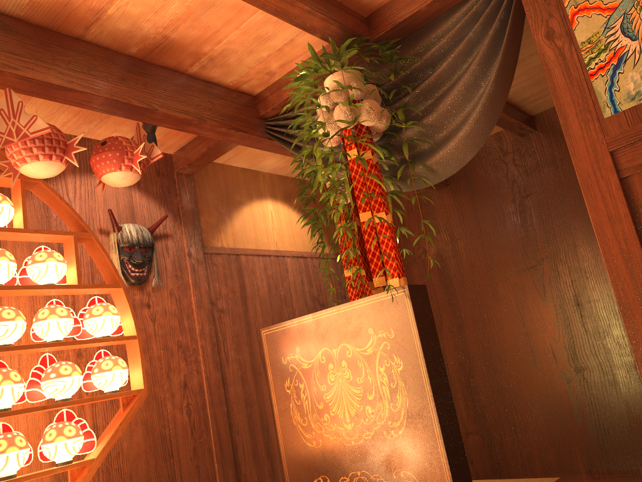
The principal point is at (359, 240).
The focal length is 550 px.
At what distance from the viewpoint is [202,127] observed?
274 centimetres

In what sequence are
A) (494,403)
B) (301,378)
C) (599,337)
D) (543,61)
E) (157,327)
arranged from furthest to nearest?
(494,403) > (599,337) > (157,327) > (301,378) > (543,61)

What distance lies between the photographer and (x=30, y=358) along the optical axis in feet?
8.38

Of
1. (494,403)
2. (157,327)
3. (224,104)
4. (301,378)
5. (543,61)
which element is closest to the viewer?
(543,61)

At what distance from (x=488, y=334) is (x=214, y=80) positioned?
8.99 ft

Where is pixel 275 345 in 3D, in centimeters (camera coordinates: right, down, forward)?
(-38, 46, 247)

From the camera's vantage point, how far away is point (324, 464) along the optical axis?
2266mm

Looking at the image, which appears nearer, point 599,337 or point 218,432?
point 218,432

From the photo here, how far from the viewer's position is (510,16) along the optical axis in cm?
222

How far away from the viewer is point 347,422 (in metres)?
2.22

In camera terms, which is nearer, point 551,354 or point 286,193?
point 551,354

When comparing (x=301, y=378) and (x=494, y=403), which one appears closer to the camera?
(x=301, y=378)

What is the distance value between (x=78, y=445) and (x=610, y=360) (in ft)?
10.5

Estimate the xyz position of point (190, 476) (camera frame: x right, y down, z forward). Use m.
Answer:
(-0.91, 1.26, 2.97)

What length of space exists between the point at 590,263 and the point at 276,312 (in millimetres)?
2193

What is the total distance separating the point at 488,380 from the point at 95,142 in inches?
125

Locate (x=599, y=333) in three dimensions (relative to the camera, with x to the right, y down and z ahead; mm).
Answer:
(1630, 630, 3775)

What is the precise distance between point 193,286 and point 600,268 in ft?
8.83

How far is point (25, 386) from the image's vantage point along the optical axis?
203cm

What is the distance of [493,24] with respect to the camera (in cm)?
228

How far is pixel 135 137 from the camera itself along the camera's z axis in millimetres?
2416

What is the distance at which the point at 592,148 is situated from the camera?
1.90m

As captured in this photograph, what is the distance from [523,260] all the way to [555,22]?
7.82 ft
